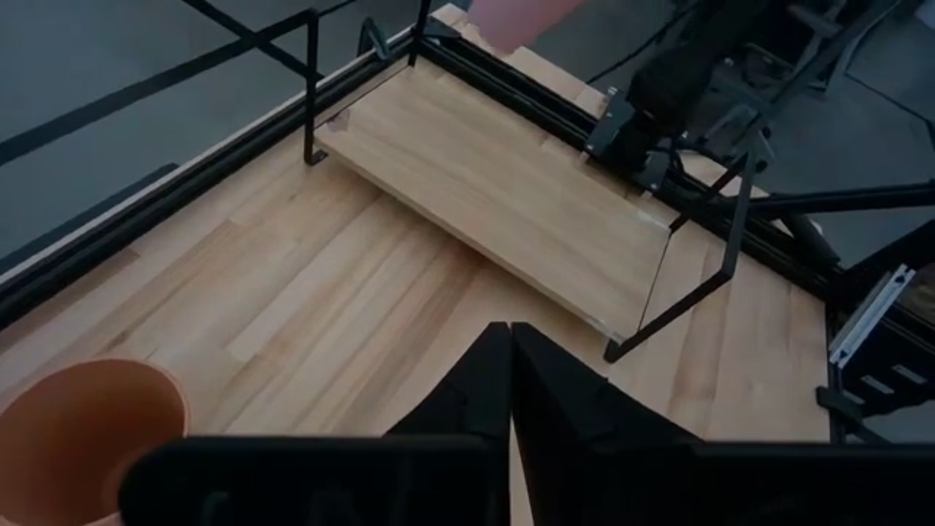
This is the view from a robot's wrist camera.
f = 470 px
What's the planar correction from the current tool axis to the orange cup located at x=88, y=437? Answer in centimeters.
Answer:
23.3 to the left, 13.0 down
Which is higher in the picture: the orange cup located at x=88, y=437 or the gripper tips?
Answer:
the gripper tips
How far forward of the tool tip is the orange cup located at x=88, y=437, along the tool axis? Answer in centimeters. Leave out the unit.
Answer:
12.5
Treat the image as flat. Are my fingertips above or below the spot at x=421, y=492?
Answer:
above
